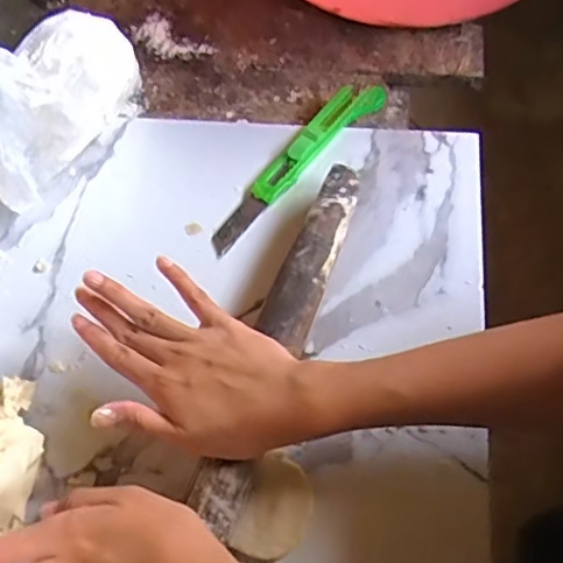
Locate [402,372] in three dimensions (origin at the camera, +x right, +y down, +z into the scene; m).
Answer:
(0.068, 0.051, 0.360)

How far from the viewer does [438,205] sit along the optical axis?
1.626 ft

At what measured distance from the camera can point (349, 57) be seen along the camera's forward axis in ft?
1.923

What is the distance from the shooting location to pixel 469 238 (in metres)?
0.480

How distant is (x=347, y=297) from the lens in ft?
1.527

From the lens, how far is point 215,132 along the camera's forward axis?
54.4cm

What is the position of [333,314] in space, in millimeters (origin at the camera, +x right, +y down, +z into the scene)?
(37, 23, 460)

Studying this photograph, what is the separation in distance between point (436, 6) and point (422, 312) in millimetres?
255

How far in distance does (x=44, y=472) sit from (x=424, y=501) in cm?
24.5

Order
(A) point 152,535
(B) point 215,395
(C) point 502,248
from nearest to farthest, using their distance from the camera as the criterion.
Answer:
(A) point 152,535, (B) point 215,395, (C) point 502,248

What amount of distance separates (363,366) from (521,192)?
5.315ft

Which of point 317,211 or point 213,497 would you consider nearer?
point 213,497

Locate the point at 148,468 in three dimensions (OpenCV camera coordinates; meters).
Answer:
(-0.086, 0.121, 0.423)

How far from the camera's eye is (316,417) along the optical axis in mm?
357

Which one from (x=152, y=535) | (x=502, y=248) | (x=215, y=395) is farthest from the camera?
(x=502, y=248)

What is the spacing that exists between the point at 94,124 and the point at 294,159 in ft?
0.527

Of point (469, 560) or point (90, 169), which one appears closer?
point (469, 560)

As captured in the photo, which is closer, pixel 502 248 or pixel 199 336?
pixel 199 336

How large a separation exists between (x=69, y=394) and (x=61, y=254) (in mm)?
111

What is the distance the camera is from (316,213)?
458 millimetres

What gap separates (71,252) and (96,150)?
3.82 inches

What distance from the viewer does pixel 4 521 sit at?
0.387 meters

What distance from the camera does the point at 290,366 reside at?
1.249 ft
